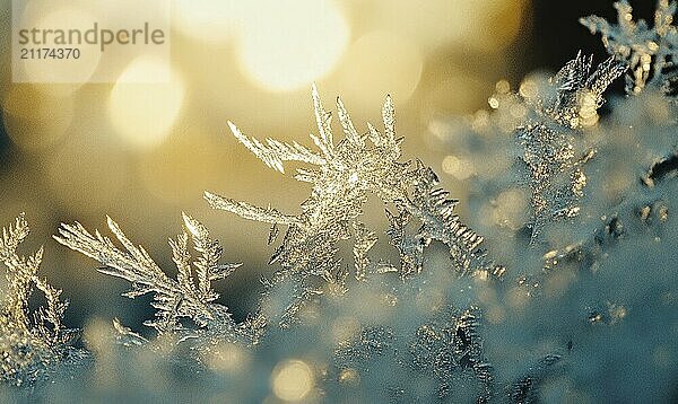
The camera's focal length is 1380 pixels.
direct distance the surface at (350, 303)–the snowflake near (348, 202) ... 0.4 centimeters
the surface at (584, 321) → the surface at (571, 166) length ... 0.6 centimeters
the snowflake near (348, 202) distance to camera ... 4.9 centimeters
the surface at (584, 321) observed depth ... 4.8 centimeters
